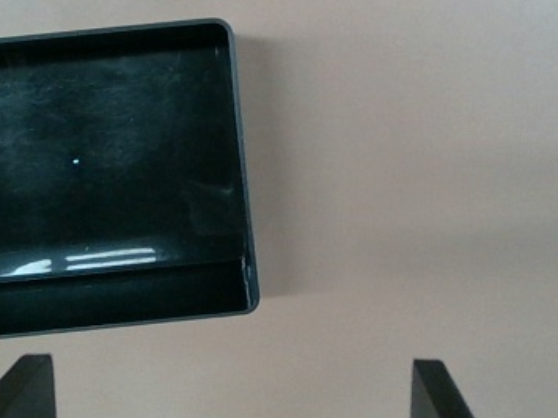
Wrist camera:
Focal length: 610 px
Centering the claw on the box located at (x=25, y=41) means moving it 18.0 centimeters to the left and 11.0 centimeters up.
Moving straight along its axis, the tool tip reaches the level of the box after 31.8 centimeters.
